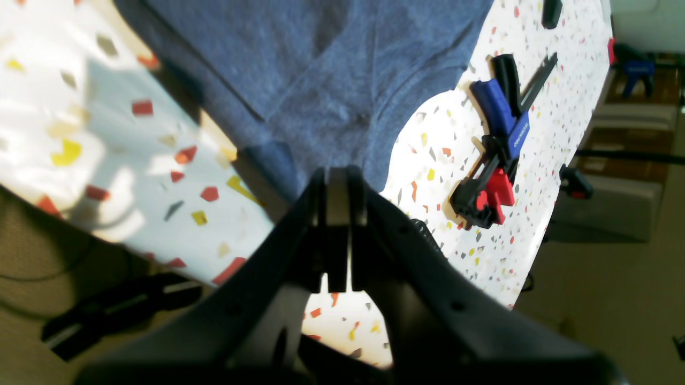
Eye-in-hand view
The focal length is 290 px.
Question: Range to the point at (145, 71) (cm)?
Answer: 13.5 cm

Question: Which of the point at (125, 202) and the point at (449, 141) is at the front, depth-wise?
Answer: The point at (125, 202)

Question: What's the z-distance of the point at (313, 195) from the camera (cm)?
Answer: 9.5 cm

Question: Looking at this photo, what's the depth of the point at (128, 19) (cm)?
Answer: 12.7 cm

Question: From the viewpoint of this shot, is the point at (61, 211) under 5.4 cm away? (yes/no)
Answer: No

Question: What depth would a depth sensor at the camera report for the point at (511, 302) (cm)?
Answer: 48.8 cm

